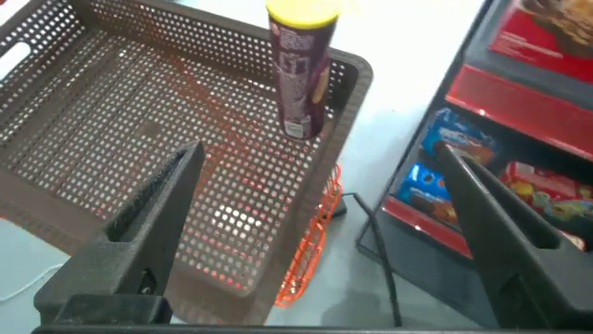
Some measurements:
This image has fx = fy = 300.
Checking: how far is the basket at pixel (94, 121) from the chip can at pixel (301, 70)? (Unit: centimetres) 36.0 centimeters
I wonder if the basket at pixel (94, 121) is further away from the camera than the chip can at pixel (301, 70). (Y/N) Y
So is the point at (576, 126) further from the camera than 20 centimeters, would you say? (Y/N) Y
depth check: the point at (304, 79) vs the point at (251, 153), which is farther the point at (251, 153)
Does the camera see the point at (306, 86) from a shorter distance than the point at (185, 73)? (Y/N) Y
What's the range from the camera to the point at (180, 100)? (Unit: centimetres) 45.9 centimeters
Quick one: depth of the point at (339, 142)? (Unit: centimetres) 33.6 centimeters
